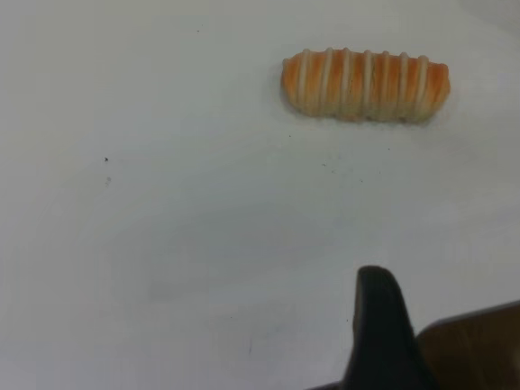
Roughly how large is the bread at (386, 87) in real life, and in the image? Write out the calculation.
Physical span ≈ 13.8 cm
Opposite edges: (281, 80), (449, 92)
Apparent span = √((449 − 281)² + (92 − 80)²) = 168 px
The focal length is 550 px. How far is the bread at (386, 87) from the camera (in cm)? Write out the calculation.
Distance from the camera = focal length × physical span ÷ apparent span = 550 × 13.8 ÷ 168 = 45.2 cm
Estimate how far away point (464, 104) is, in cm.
47.9
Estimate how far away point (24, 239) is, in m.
0.426
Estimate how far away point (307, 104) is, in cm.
45.4
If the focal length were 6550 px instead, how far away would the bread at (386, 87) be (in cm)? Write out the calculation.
Distance from the camera = focal length × physical span ÷ apparent span = 6550 × 13.8 ÷ 168 = 538.0 cm
